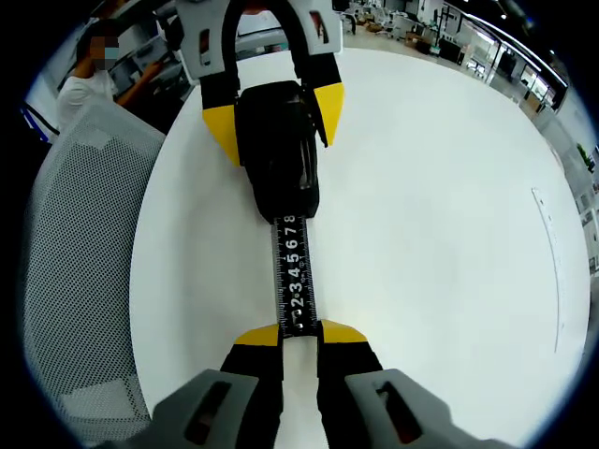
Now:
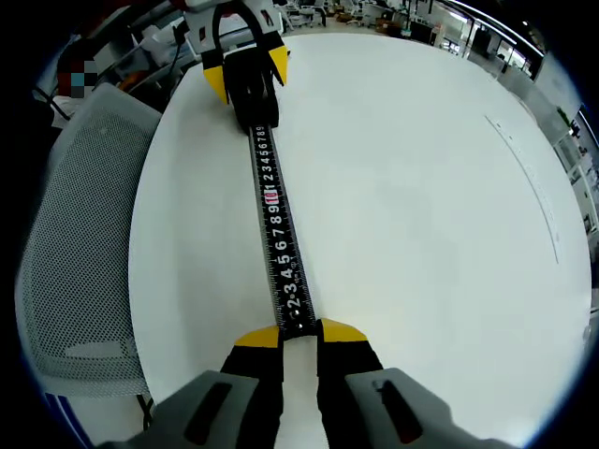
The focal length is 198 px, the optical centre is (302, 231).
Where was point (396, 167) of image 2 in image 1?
[448, 299]
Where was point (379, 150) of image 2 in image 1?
[436, 273]
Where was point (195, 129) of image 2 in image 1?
[199, 183]
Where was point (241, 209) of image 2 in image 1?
hidden
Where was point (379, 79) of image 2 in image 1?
[440, 135]
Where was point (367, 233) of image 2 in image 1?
hidden
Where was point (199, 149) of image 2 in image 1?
[204, 224]
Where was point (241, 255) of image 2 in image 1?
hidden
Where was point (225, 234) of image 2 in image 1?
hidden
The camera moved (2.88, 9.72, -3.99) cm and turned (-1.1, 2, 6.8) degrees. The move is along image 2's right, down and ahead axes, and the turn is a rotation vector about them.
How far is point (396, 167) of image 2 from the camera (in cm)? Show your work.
Match in image 1: (448, 299)
Lens distortion: too large to triangulate
Depth ≈ 16.3 cm
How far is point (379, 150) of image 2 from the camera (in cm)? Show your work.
Match in image 1: (436, 273)
Lens distortion: too large to triangulate
Depth ≈ 17.1 cm
